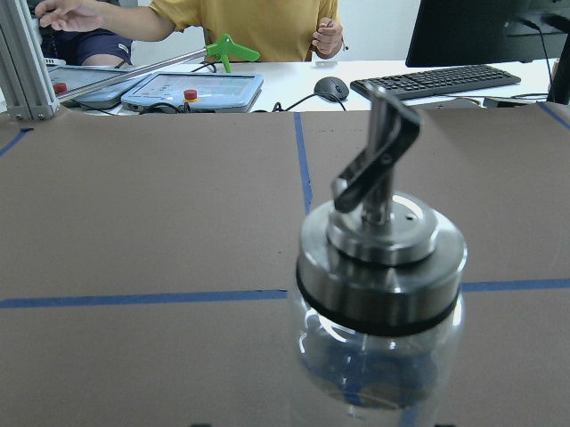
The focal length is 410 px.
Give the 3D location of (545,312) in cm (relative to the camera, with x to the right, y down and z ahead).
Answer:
(20.1, 7.8, 31.8)

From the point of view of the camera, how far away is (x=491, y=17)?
720 millimetres

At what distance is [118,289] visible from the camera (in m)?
0.34

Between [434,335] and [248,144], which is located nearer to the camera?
[434,335]

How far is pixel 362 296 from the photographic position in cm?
11.1

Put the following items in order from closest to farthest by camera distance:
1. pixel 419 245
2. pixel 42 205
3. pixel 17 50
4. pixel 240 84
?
pixel 419 245 → pixel 42 205 → pixel 17 50 → pixel 240 84

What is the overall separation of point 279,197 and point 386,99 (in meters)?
0.35

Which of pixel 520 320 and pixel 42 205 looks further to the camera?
pixel 42 205

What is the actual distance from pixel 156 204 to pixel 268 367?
23.7 cm

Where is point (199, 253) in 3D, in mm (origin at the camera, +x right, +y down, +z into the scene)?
(-80, 38, 376)

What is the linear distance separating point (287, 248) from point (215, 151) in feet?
0.73

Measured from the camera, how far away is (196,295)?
0.33 metres

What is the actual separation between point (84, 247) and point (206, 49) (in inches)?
32.02

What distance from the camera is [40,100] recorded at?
605mm

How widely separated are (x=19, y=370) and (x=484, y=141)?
0.58 metres

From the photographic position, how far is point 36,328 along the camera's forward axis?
1.004 feet

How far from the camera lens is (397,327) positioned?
114 mm

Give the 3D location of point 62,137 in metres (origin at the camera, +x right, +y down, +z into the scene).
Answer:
(-0.317, -0.106, 0.585)

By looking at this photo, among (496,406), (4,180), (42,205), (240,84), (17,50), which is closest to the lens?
(496,406)

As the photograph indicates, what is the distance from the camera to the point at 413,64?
0.74 metres

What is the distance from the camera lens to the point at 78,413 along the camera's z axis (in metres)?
0.25

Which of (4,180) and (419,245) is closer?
(419,245)

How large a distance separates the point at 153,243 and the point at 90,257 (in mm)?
56
